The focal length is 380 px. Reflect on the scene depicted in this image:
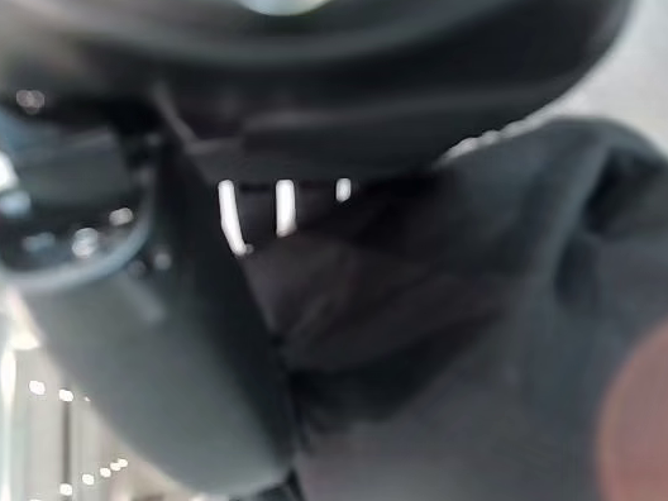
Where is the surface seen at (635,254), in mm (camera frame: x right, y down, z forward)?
(63, 1, 84)

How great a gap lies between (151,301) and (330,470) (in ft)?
0.198

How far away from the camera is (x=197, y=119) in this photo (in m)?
0.058

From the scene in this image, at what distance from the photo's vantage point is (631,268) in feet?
0.273

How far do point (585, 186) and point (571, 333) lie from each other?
34mm

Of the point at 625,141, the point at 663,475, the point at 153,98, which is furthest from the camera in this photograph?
the point at 625,141

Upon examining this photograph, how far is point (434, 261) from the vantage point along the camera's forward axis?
0.095m

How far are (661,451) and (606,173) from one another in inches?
2.36

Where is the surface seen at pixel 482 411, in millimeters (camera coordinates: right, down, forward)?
(31, 34, 81)

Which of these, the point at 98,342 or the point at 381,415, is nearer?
the point at 98,342

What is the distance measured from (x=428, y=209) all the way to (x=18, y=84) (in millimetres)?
87

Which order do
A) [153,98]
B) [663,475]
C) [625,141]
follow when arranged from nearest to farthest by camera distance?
[153,98] < [663,475] < [625,141]

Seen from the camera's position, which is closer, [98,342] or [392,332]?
[98,342]

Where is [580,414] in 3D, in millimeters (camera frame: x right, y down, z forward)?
(49, 33, 77)

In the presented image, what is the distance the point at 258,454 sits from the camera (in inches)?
3.22

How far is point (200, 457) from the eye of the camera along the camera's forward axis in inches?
3.03

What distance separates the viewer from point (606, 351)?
7.9 centimetres

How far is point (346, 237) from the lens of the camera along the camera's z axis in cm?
10.6

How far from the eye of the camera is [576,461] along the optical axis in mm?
78

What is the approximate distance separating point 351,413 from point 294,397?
1.4 cm

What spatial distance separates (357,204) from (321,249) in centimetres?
1.8

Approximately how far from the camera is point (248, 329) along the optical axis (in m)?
0.073

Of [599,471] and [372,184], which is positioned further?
[372,184]
